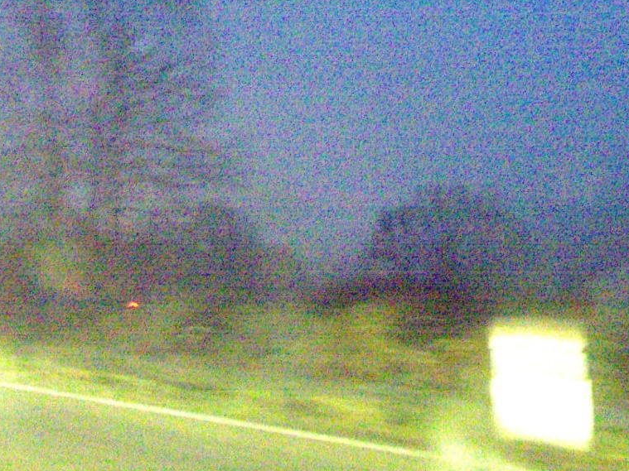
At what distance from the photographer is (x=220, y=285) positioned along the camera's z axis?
2131cm

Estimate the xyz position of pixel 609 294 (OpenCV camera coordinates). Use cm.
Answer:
(417, 81, 1159)

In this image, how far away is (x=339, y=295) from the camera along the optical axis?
16246mm

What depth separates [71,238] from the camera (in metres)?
29.7

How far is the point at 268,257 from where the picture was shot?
69.2 feet

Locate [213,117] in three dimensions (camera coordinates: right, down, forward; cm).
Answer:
(-362, -416, 3001)

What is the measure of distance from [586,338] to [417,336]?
319 cm

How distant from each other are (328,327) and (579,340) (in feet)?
16.3

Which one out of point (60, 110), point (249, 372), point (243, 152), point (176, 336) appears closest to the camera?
point (249, 372)

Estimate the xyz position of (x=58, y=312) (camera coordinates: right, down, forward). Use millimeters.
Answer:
(-8433, 2479, 27443)

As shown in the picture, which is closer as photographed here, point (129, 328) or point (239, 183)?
point (129, 328)

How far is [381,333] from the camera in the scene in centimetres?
1435

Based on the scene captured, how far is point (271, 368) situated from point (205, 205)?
13.3 metres

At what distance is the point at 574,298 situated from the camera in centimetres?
1167

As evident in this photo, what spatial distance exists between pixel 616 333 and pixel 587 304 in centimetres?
65

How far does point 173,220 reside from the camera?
98.4 feet

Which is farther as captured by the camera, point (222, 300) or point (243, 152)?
point (243, 152)

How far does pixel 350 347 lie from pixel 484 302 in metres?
2.47

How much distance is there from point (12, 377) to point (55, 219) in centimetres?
1598

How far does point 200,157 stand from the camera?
2550 cm

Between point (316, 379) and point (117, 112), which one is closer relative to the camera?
point (316, 379)

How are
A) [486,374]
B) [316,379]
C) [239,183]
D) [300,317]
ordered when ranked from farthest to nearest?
[239,183] > [300,317] > [316,379] > [486,374]

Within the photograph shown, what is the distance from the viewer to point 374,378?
40.9ft
